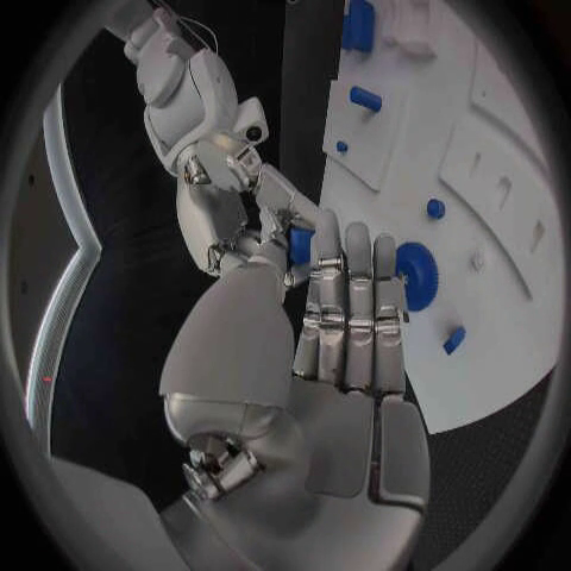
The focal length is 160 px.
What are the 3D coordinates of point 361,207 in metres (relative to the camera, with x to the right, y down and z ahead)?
(0.107, -0.093, 0.216)

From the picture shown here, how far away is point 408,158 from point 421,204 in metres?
0.04

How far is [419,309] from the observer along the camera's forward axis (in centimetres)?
13.9

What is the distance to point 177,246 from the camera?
1159 millimetres

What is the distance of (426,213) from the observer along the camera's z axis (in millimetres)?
121

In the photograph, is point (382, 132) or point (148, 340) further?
point (148, 340)

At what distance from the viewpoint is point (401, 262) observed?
0.476 feet

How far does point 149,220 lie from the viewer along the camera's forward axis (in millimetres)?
1300

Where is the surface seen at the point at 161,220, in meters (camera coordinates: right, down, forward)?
(-1.358, -0.559, 1.374)

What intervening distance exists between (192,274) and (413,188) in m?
1.16

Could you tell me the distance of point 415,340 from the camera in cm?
15.7

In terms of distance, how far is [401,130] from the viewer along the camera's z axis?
0.12m

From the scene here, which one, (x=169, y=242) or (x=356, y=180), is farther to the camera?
(x=169, y=242)

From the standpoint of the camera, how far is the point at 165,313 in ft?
2.63

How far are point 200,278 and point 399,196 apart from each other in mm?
1065

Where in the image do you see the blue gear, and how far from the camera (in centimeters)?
(415,277), 13.2 centimeters

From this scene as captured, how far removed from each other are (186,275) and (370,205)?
112.1 cm

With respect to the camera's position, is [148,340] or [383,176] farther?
[148,340]
